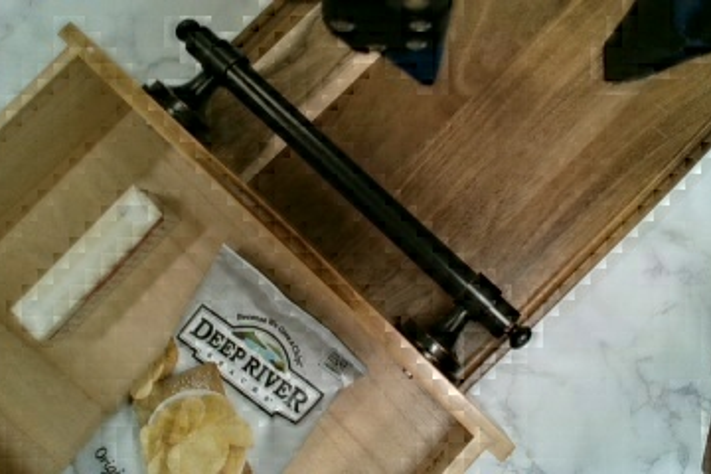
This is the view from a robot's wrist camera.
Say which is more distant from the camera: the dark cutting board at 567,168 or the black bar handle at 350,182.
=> The dark cutting board.
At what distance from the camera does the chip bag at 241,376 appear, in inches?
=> Around 15.3 in.
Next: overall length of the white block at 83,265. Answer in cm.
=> Best guess, 11.2 cm.
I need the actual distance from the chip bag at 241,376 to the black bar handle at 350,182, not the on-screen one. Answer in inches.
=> My estimate is 5.6 in.
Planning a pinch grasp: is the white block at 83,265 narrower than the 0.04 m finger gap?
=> yes
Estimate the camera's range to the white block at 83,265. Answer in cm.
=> About 40.0 cm.
